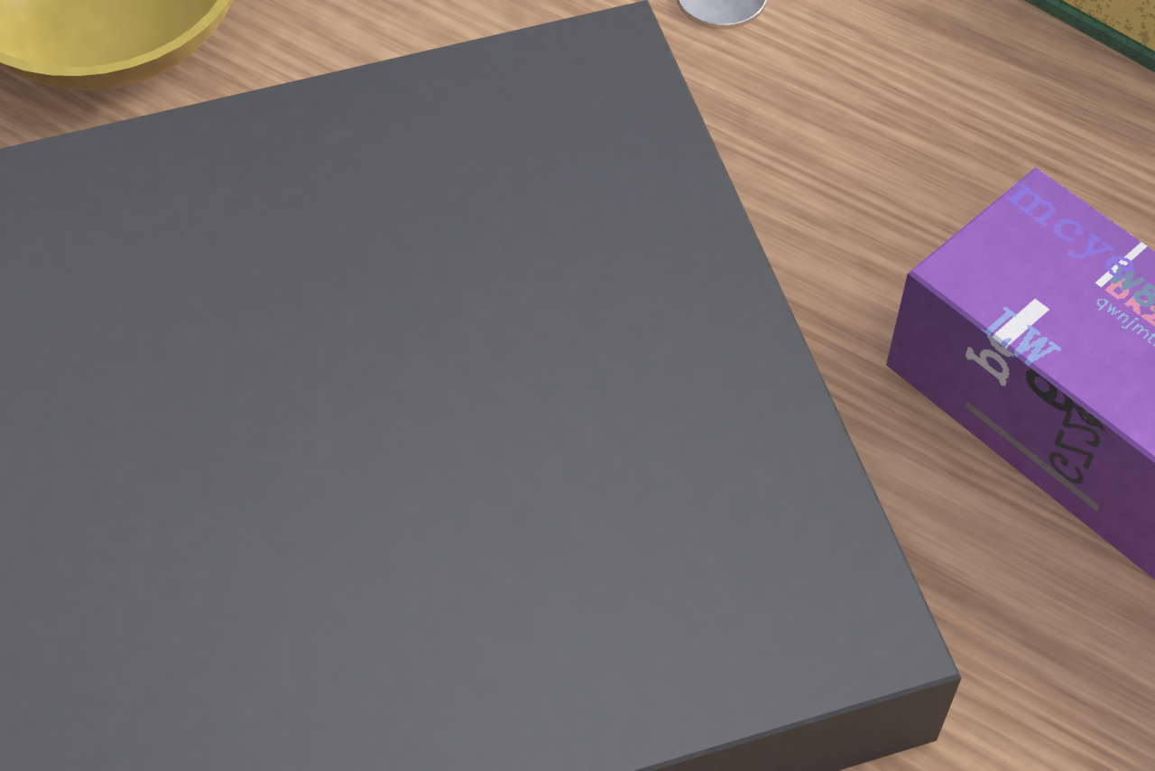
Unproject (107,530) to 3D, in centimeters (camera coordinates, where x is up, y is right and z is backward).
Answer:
(-3.0, -9.9, -38.0)

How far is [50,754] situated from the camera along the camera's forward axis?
35.3cm

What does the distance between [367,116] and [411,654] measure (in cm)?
14.5

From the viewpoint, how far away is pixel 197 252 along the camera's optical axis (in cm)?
42.1

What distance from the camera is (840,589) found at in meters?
0.371

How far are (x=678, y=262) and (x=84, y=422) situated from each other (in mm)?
138

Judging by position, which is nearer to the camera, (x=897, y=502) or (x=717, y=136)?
(x=897, y=502)

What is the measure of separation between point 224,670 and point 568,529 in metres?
0.076

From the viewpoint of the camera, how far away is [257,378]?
0.401m

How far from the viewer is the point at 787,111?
48.8 cm

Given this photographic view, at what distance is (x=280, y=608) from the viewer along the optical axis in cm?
37.0

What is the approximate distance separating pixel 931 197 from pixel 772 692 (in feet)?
0.545

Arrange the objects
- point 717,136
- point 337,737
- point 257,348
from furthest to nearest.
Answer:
point 717,136, point 257,348, point 337,737

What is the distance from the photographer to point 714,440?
1.283 feet

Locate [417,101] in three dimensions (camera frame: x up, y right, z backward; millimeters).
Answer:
(70, -39, -446)

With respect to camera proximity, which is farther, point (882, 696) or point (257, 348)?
point (257, 348)

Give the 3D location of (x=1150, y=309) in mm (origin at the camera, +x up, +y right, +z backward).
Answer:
(17, 128, -403)

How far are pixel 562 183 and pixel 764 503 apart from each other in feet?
0.321

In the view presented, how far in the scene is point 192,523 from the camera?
0.381 m

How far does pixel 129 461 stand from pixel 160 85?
0.146 m

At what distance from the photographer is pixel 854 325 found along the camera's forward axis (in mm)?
449

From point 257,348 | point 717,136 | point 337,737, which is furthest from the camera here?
point 717,136

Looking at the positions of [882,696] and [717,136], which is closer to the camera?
[882,696]
